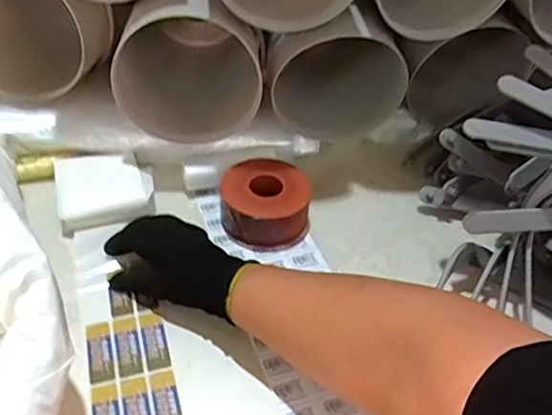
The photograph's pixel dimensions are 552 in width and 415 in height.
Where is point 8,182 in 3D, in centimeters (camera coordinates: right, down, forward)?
(-27.2, -2.6, 55.1)

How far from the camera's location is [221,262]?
51.2 cm

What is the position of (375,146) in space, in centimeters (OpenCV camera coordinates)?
(13.6, -8.3, 74.3)

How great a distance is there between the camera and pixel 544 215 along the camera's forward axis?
20.00 inches

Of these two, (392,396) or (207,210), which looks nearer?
(392,396)

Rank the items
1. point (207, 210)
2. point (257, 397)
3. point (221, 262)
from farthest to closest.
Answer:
1. point (207, 210)
2. point (221, 262)
3. point (257, 397)

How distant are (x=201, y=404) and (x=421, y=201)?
356 mm

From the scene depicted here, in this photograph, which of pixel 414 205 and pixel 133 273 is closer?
pixel 133 273

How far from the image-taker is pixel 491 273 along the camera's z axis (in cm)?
56.9

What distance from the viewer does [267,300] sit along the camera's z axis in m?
0.444

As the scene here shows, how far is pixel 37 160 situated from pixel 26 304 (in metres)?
0.311

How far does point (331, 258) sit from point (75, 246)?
10.73 inches

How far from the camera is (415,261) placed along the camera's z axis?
0.600 metres

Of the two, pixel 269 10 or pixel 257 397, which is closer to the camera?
pixel 257 397

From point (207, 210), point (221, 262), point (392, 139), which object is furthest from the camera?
point (392, 139)

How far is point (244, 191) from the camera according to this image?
58.9 centimetres

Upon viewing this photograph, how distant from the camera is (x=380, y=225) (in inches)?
25.09

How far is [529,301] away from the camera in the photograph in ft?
1.819

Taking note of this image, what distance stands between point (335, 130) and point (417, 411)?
1.516 feet

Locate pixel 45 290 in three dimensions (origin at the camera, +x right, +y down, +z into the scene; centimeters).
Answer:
(-15.8, 5.7, 37.3)

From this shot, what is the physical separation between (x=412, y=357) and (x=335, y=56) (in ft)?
1.290

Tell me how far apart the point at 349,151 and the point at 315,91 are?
96 mm

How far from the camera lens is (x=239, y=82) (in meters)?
0.734
